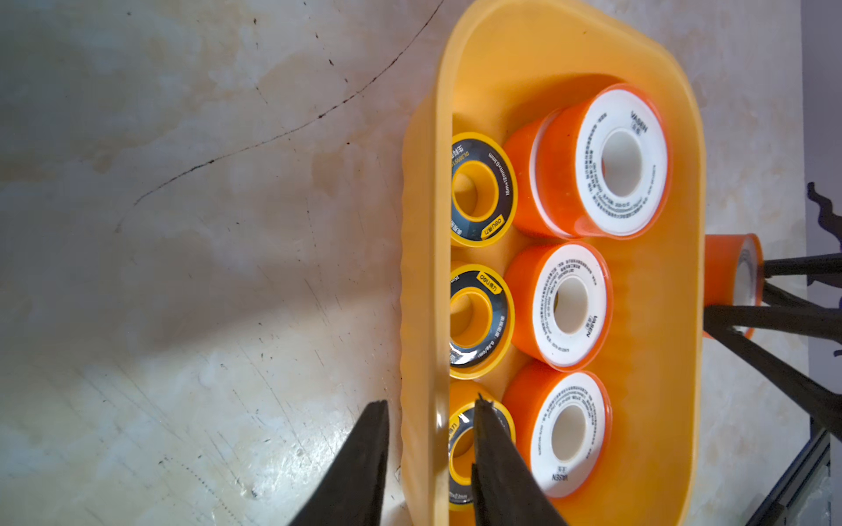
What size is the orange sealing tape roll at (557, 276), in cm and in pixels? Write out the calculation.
Actual span ≈ 6.9 cm
Edges: (554, 245), (569, 370)
Apparent span = sqrt((569 - 554)^2 + (370 - 245)^2) = 126 px
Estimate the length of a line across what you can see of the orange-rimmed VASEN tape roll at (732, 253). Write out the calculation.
Actual span ≈ 4.7 cm
Edges: (732, 234), (734, 305)
Apparent span = sqrt((734 - 732)^2 + (305 - 234)^2) = 71 px
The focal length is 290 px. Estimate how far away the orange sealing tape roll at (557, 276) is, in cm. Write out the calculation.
Depth = focal length * actual span / apparent span = 290 * 6.9 / 126 = 15.9 cm
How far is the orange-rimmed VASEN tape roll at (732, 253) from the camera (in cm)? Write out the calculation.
Depth = focal length * actual span / apparent span = 290 * 4.7 / 71 = 19.2 cm
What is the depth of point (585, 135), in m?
0.140
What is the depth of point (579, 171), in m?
0.140
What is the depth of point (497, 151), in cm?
15.2
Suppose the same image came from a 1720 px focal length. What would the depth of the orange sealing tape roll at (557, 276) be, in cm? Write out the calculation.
Depth = focal length * actual span / apparent span = 1720 * 6.9 / 126 = 94.2 cm
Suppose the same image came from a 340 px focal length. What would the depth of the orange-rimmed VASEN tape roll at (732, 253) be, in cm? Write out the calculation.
Depth = focal length * actual span / apparent span = 340 * 4.7 / 71 = 22.5 cm
